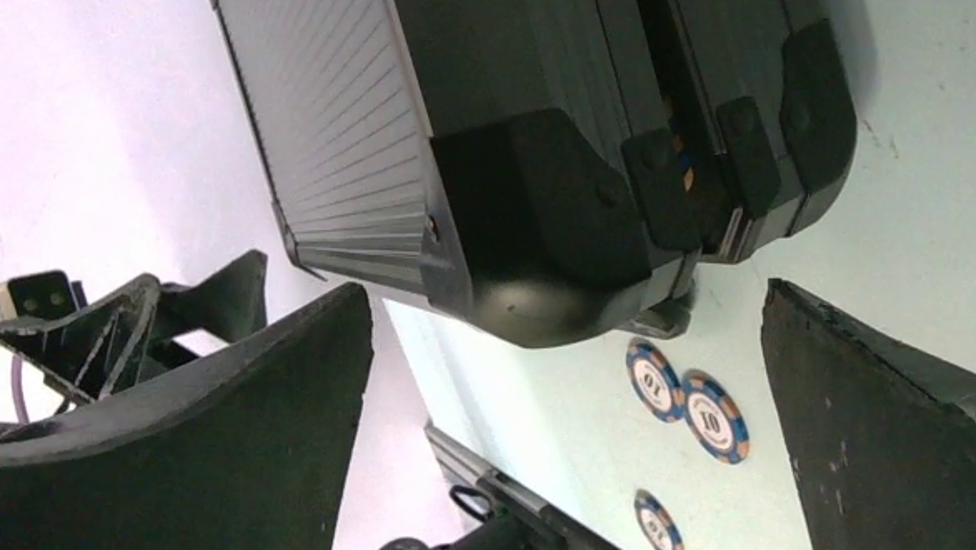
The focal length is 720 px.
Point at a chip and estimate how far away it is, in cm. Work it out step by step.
Position in the image: (712, 412)
Edge pixels: (691, 372), (736, 462)
Size in pixels = sqrt((736 - 691)**2 + (462 - 372)**2) = 101 px
Real size ~ 4.2 cm
Distance = focal length * real size / size in pixels = 720 * 4.2 / 101 = 29.9 cm
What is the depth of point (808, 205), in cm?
17.3
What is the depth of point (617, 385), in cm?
38.1
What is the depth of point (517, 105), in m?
0.14
